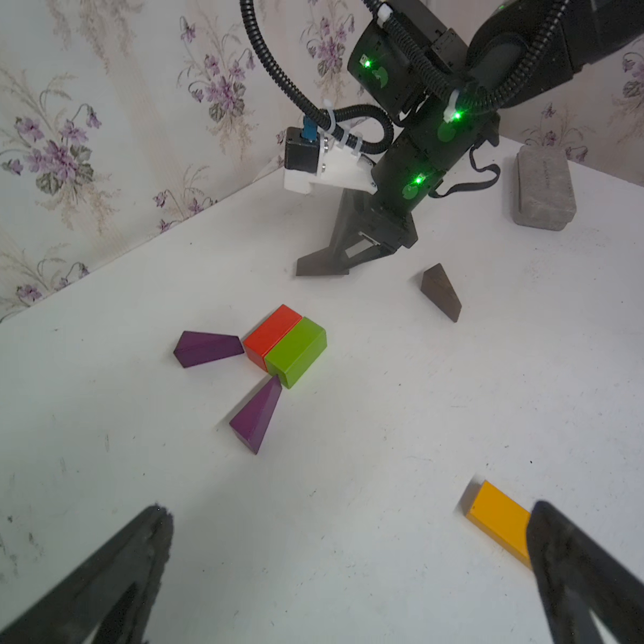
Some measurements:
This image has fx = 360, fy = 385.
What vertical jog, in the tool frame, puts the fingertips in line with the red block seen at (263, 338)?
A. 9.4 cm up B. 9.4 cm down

B.

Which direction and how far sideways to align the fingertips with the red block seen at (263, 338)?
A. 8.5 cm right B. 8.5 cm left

B.

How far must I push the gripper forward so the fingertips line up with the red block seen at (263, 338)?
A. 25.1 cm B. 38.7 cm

A.

